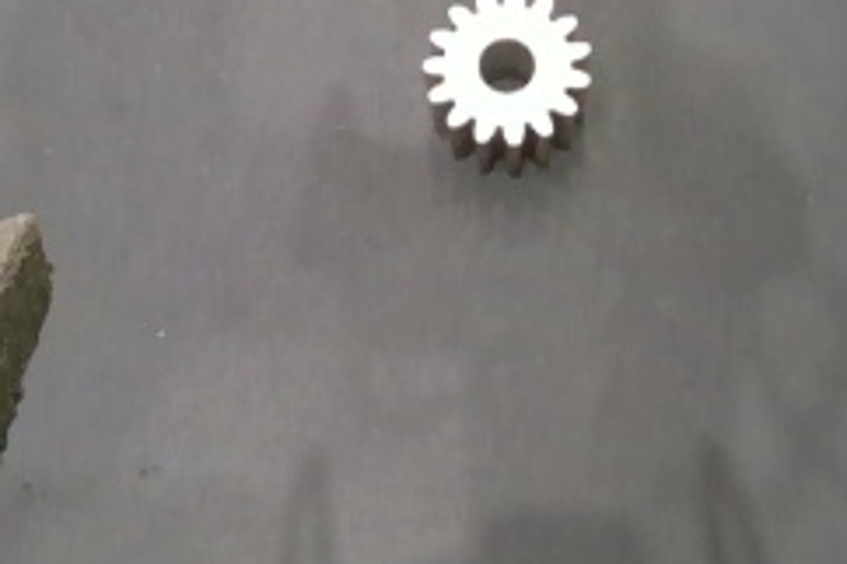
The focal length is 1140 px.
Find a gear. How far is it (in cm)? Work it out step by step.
Position in the image: (509, 75)
Endpoints: (429, 60), (582, 98)
Span in pixels = √((582 - 429)² + (98 - 60)²) = 158 px
True span ≈ 4.0 cm
Distance = focal length · true span / span in pixels = 1140 · 4.0 / 158 = 28.9 cm
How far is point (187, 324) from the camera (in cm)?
31.1
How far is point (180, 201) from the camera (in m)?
0.317
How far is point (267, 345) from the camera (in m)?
0.308
